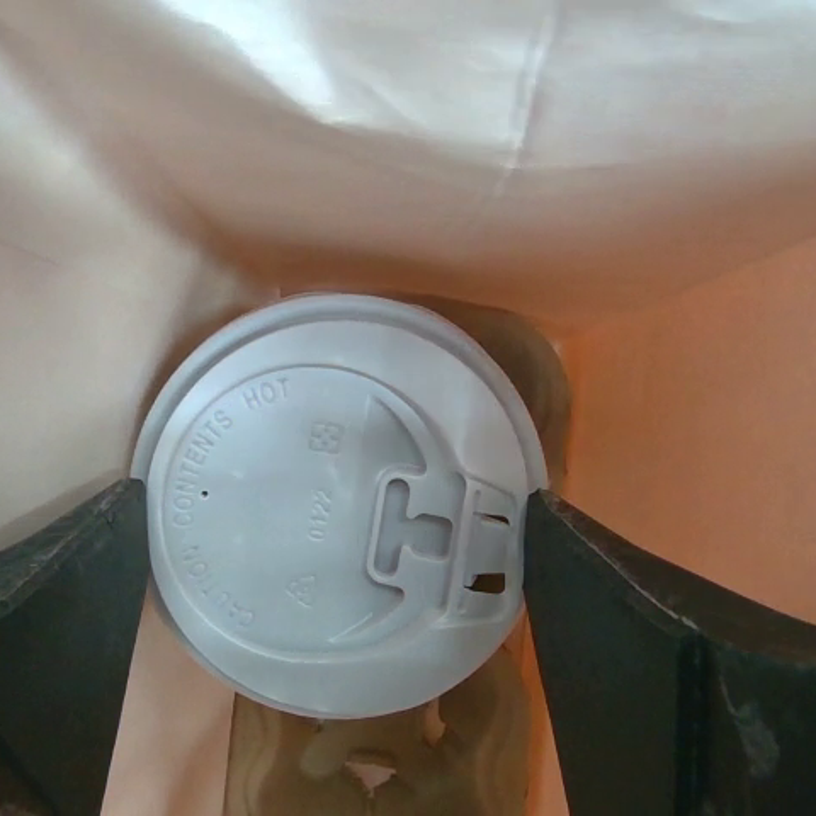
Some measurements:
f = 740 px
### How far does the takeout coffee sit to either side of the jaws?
0.8 cm to the left

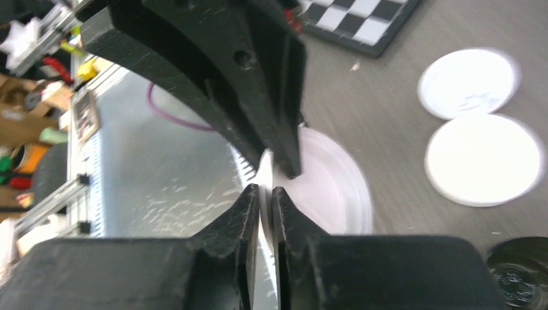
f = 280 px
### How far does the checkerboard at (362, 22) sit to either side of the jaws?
13.8 cm to the right

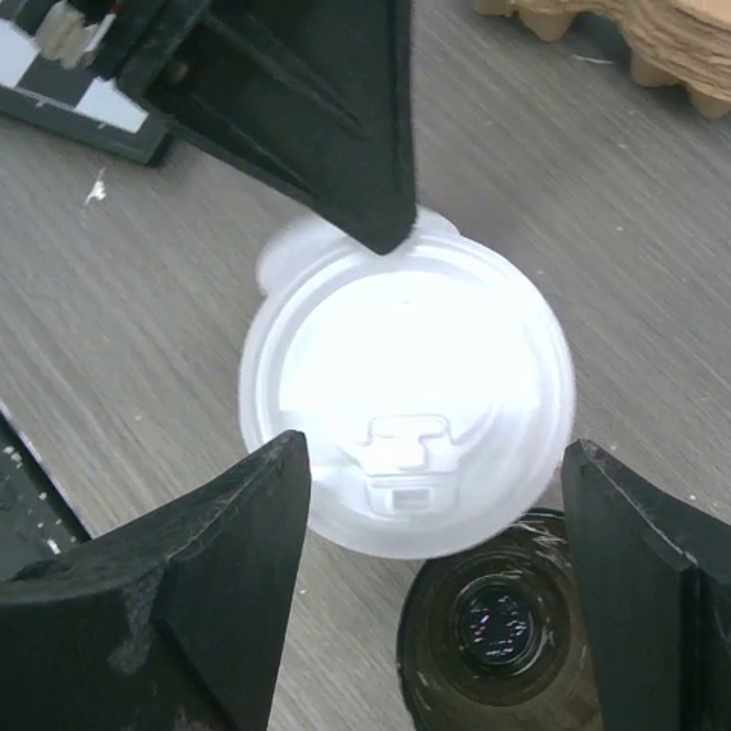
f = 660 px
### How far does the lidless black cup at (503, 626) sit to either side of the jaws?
2.8 cm to the right

